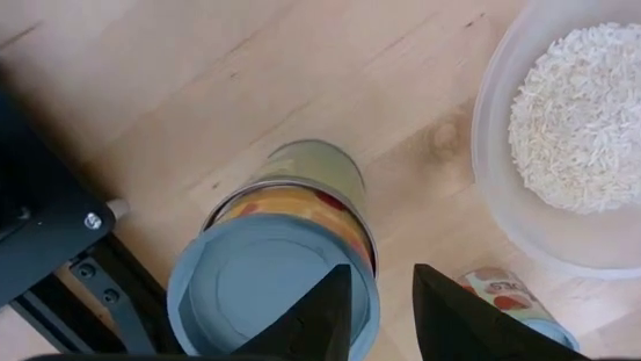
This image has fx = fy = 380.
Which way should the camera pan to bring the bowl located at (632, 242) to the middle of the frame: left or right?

right

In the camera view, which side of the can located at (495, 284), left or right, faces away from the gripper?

right

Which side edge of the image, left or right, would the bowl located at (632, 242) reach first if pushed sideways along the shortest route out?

right

